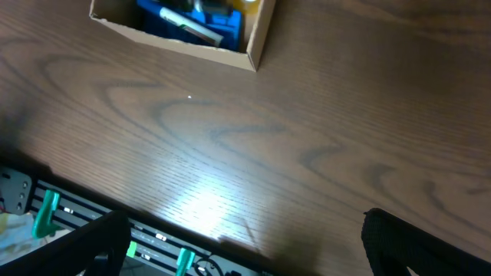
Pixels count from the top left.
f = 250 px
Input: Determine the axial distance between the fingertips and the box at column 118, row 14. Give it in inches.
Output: 11.1
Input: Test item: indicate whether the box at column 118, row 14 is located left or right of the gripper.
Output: left
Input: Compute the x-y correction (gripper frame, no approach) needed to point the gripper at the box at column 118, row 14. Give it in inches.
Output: left 6.4; up 3.3
